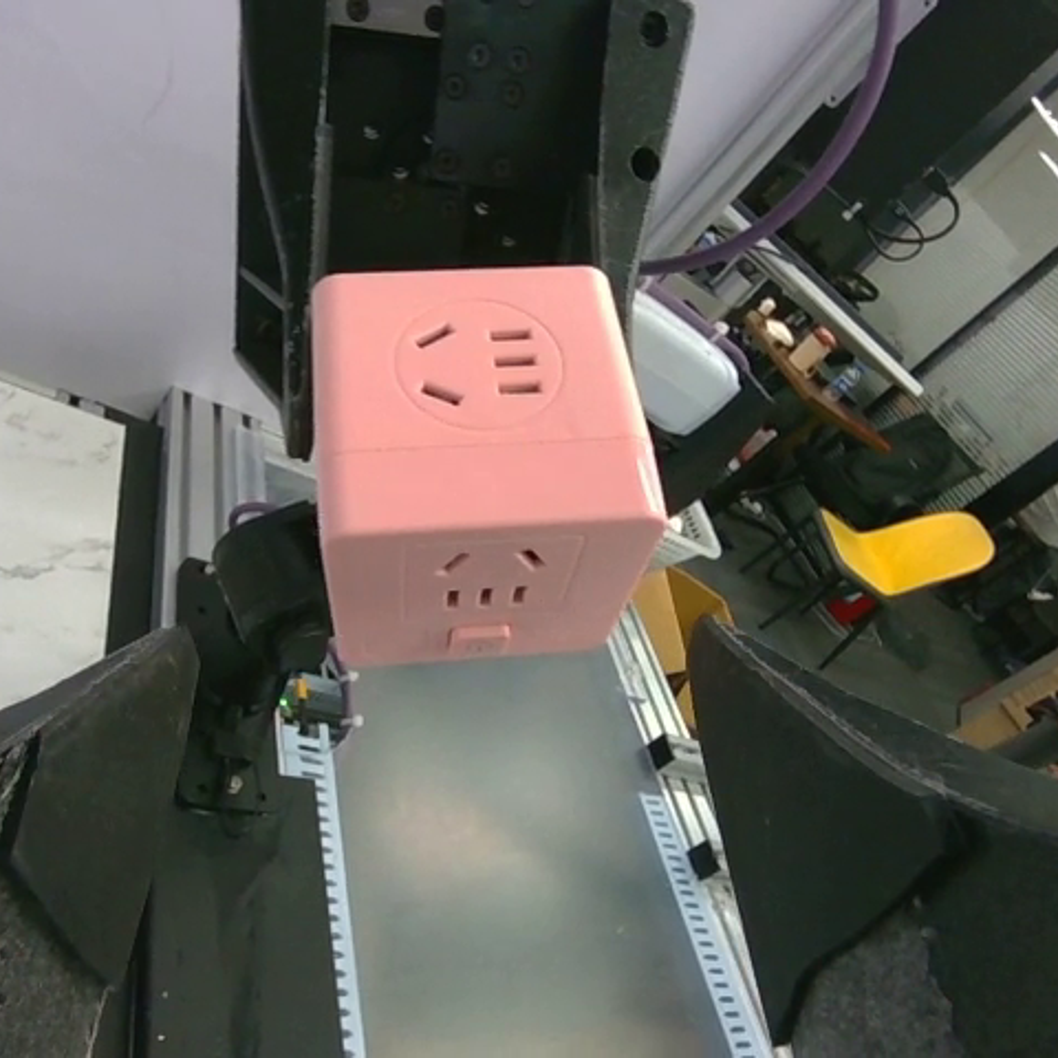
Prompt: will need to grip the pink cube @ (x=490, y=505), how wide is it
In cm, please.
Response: 5.7 cm

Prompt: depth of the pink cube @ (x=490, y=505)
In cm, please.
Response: 14.0 cm

